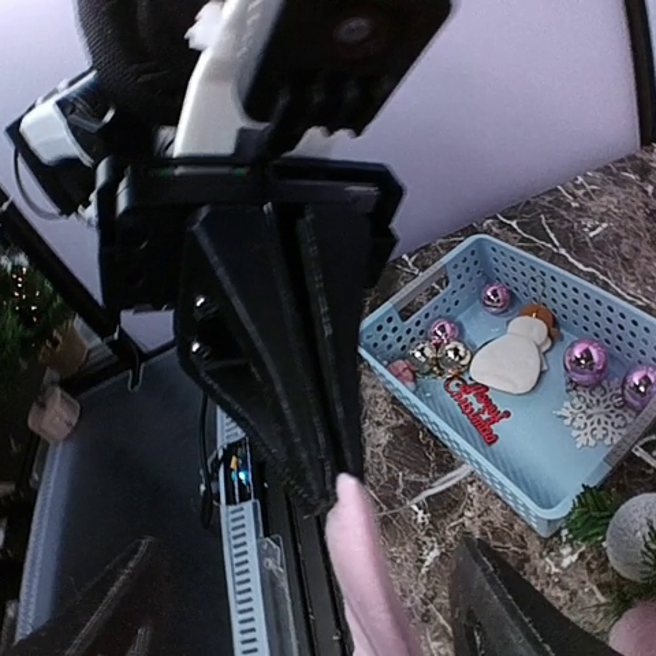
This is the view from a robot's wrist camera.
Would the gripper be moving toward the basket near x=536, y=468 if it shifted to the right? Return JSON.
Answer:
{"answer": true}
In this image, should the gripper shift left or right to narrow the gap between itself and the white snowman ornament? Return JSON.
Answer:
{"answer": "right"}
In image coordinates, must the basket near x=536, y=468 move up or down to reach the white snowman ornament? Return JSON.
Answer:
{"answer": "up"}
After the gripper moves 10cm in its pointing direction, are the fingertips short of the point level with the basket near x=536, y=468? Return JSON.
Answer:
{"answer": true}
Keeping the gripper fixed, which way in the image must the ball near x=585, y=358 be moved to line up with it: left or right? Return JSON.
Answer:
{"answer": "left"}
